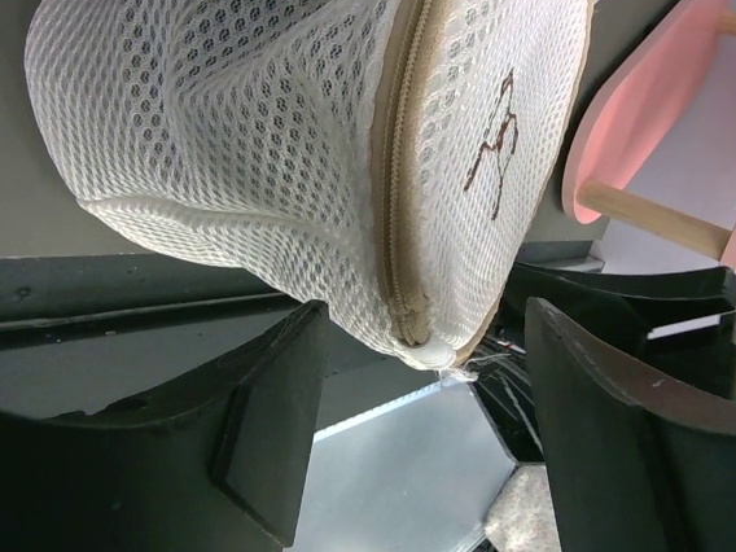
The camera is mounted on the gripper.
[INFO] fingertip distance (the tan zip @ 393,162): 5.1 centimetres.
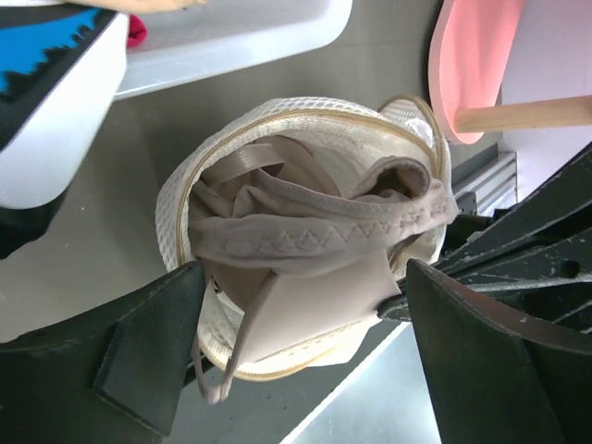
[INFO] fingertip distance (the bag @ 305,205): 2.7 centimetres.
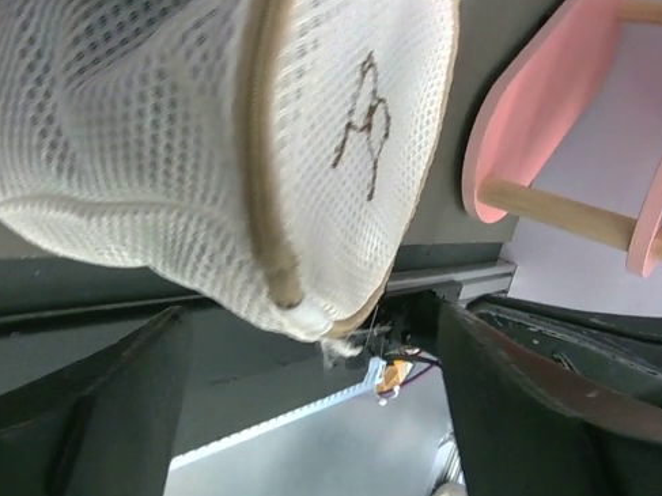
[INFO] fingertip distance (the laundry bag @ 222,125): 5.7 centimetres.
